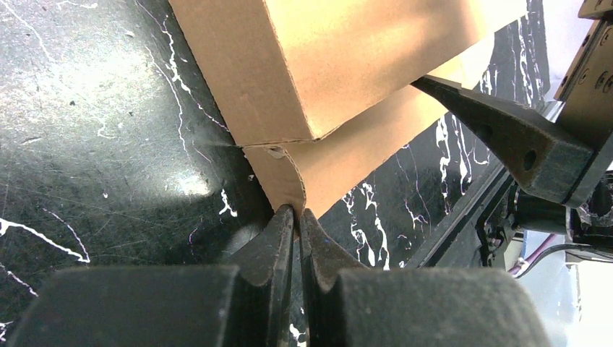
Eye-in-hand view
fingertips to the brown corrugated cardboard box at x=303, y=61 under 10cm? Answer: yes
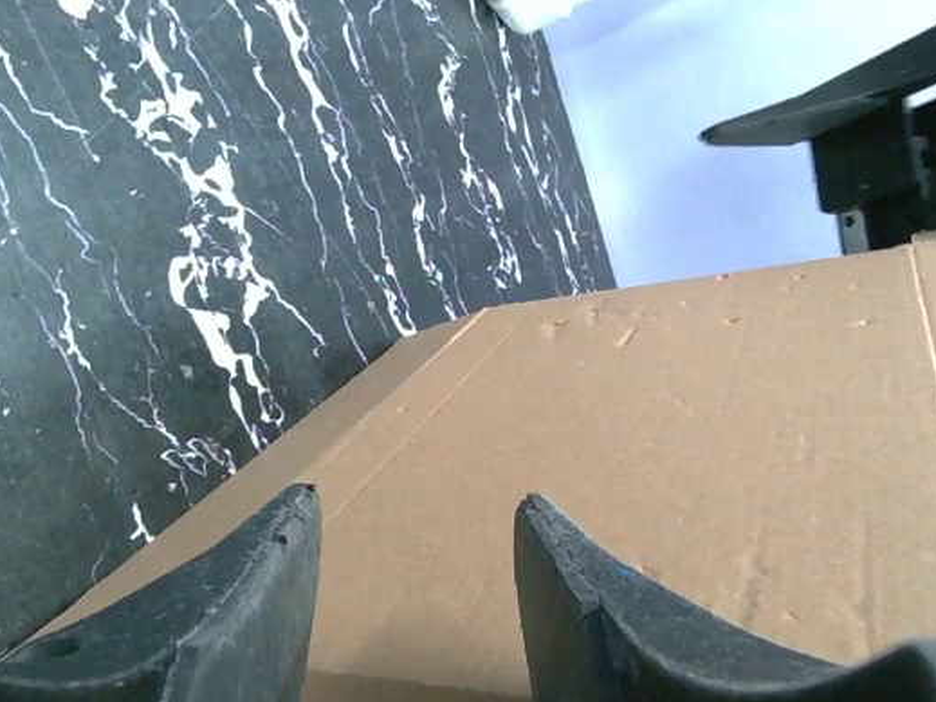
fingertips to the brown corrugated cardboard box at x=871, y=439 under 30cm? Answer: yes
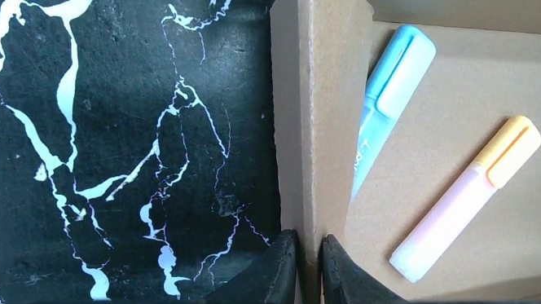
fingertips to the pink highlighter at x=513, y=146 under 10cm? Answer: no
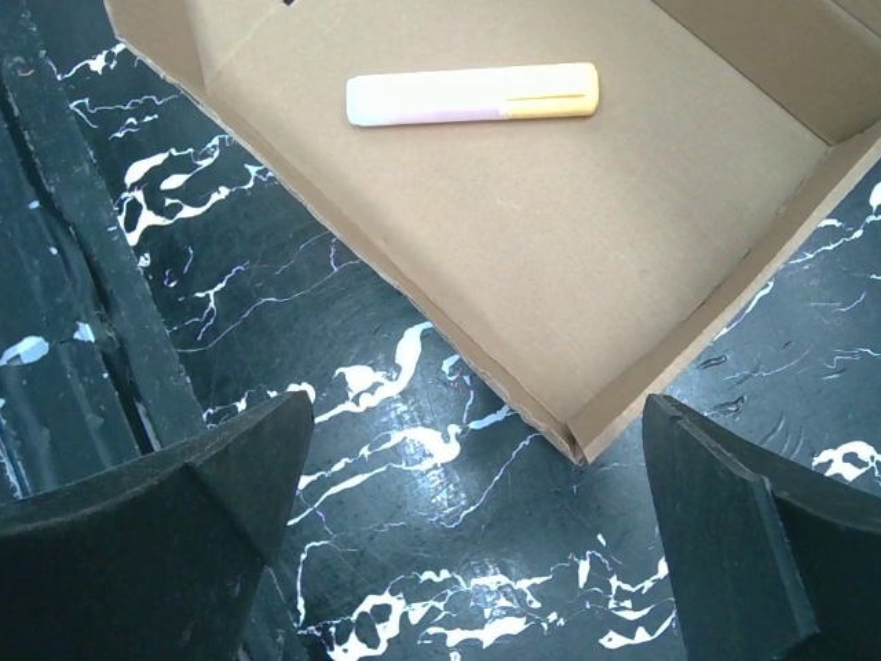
fingertips to the box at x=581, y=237 under 20cm? Answer: yes
